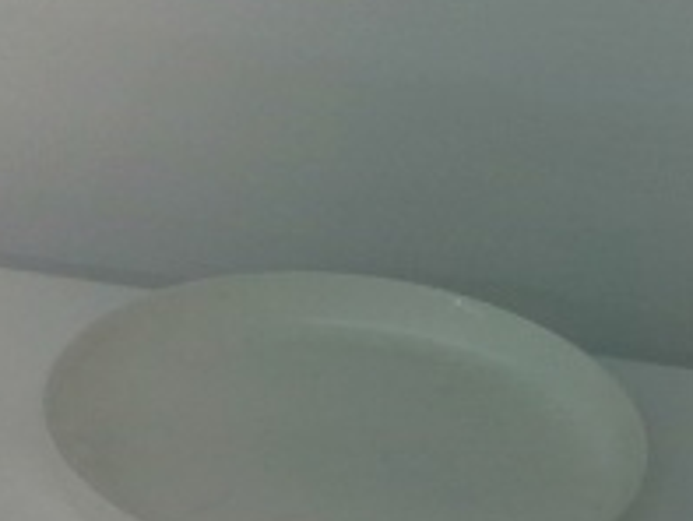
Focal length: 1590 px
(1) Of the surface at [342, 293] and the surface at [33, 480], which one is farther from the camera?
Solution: the surface at [342, 293]
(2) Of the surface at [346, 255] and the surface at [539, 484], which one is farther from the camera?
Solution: the surface at [346, 255]
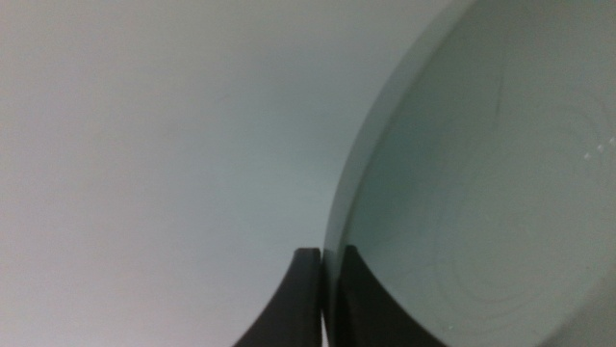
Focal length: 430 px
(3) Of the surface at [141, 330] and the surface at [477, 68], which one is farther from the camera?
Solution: the surface at [141, 330]
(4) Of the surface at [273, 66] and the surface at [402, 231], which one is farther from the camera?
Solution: the surface at [273, 66]
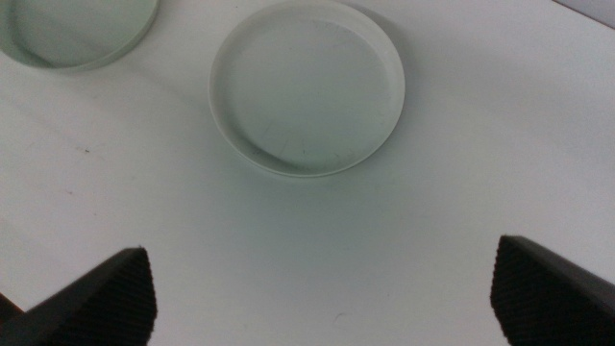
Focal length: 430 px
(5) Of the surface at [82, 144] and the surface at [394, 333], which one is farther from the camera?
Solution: the surface at [82, 144]
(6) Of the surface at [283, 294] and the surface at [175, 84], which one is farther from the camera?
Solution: the surface at [175, 84]
